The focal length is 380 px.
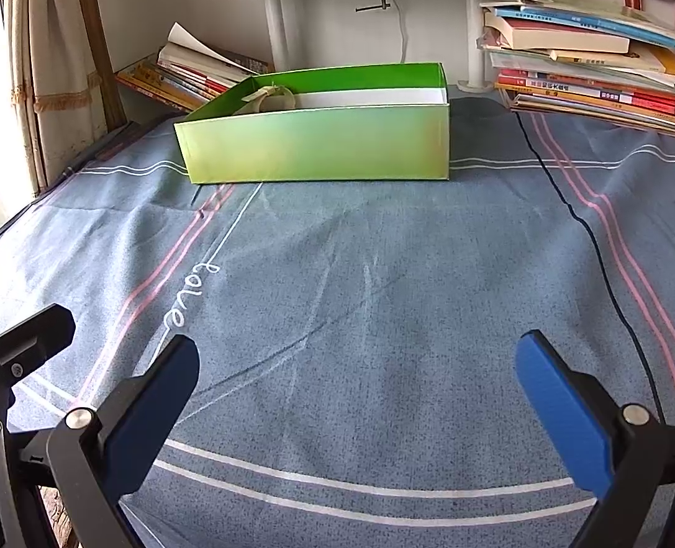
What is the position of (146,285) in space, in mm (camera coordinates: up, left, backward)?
(-12, 148, -271)

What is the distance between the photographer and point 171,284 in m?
0.270

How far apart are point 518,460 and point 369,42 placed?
2.273 ft

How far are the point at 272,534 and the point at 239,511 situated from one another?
0.062 feet

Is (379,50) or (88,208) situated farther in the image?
(379,50)

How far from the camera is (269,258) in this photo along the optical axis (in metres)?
0.278

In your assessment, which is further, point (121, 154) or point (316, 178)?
point (121, 154)

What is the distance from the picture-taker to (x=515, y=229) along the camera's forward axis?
267 mm

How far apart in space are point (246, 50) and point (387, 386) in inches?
28.06

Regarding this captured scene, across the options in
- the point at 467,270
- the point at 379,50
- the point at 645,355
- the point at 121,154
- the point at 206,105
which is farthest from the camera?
the point at 379,50

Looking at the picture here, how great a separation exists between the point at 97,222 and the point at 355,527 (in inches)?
15.29

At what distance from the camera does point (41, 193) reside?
471mm

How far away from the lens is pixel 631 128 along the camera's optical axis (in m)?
0.371

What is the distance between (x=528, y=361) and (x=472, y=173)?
0.281 m

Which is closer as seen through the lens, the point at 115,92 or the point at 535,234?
the point at 535,234

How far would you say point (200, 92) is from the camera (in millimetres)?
576

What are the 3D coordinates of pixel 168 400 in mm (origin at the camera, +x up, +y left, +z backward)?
(-34, 45, -91)

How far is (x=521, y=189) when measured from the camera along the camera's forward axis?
1.007 feet

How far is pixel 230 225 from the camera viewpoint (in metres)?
0.323

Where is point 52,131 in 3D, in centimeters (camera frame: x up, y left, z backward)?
(20.3, 45.3, -44.5)

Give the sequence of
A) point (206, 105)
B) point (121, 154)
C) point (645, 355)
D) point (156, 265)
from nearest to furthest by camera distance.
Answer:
point (645, 355) < point (156, 265) < point (206, 105) < point (121, 154)

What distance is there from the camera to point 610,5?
0.356 meters

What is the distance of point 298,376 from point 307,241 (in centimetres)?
11.9
